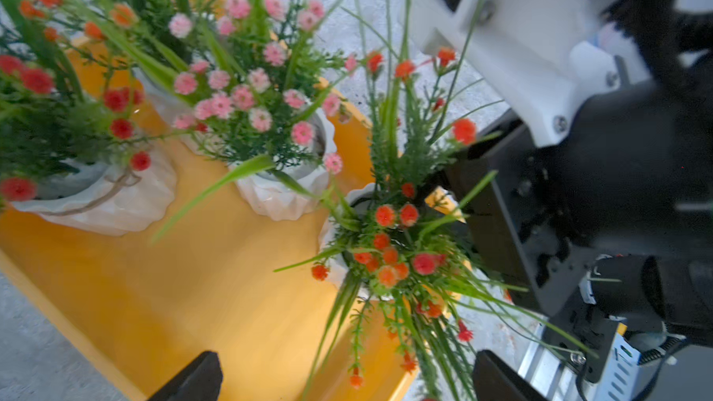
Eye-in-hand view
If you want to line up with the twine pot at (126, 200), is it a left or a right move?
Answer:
Hmm, left.
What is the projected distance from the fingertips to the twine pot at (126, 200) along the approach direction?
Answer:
About 118 millimetres, forward only.
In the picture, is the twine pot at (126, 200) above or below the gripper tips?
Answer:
In the picture, the twine pot at (126, 200) is above the gripper tips.
